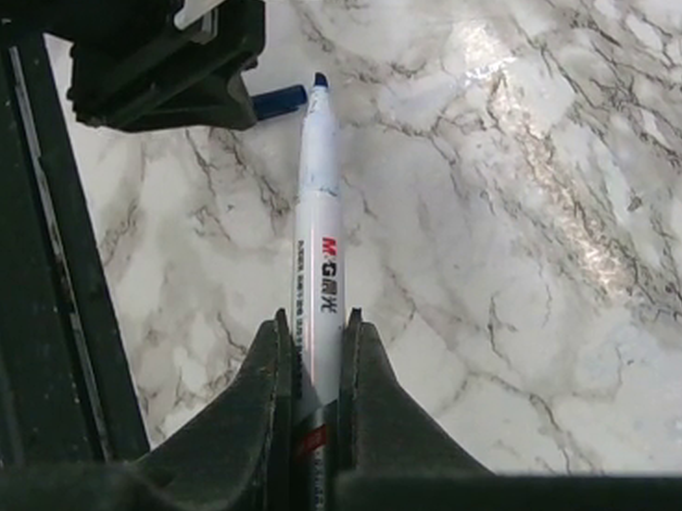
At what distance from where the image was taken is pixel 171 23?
25.5 cm

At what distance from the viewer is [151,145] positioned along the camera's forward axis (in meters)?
0.432

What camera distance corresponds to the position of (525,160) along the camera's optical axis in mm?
354

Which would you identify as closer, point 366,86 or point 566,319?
point 566,319

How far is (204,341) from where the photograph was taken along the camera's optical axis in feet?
1.287

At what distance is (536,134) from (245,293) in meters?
0.171

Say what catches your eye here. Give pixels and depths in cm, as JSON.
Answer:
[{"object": "white marker", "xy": [319, 195], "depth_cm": 14.3}]

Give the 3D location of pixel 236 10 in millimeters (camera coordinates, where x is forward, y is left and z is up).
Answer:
(261, 38, 88)

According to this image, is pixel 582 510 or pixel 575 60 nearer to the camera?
pixel 582 510

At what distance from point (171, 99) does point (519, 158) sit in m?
0.167

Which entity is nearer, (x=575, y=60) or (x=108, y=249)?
(x=575, y=60)

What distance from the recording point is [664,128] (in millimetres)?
335

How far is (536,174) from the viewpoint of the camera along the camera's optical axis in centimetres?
35.1

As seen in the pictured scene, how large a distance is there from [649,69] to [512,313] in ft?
0.443

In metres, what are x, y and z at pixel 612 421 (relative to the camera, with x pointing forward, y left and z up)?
(0.316, -0.119, -0.073)

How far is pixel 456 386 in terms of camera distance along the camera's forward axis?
34.2 cm

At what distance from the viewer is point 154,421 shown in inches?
15.44

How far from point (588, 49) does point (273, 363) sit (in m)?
0.300
